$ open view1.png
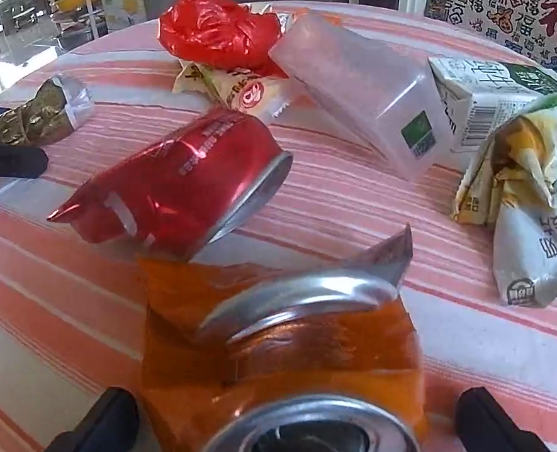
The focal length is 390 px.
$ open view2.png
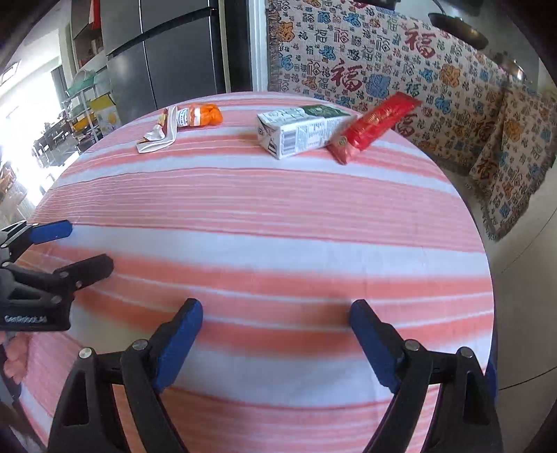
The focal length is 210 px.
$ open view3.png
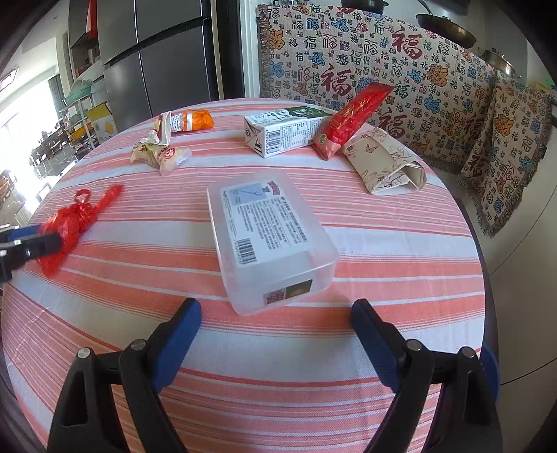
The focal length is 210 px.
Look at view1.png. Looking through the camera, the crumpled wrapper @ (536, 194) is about 0.12 meters away.
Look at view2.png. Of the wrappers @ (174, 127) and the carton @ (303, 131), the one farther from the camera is the wrappers.
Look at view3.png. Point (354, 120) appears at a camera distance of 0.20 meters.
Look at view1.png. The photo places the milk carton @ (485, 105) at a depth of 0.18 meters.
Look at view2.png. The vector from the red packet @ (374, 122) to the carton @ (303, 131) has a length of 0.08 meters.
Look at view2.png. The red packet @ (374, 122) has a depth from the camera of 0.18 meters.
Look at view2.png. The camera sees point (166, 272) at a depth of 0.13 meters.
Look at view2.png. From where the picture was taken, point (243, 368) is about 0.10 meters away.
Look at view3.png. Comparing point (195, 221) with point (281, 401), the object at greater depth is point (195, 221).
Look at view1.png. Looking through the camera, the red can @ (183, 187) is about 0.10 meters away.
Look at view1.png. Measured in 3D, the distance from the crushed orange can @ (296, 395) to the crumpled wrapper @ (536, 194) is 0.12 meters.
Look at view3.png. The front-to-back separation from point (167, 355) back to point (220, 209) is 0.05 meters.
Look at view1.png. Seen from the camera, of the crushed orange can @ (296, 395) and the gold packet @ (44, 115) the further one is the gold packet.
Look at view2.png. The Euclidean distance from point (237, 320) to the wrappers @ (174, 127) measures 0.26 meters.
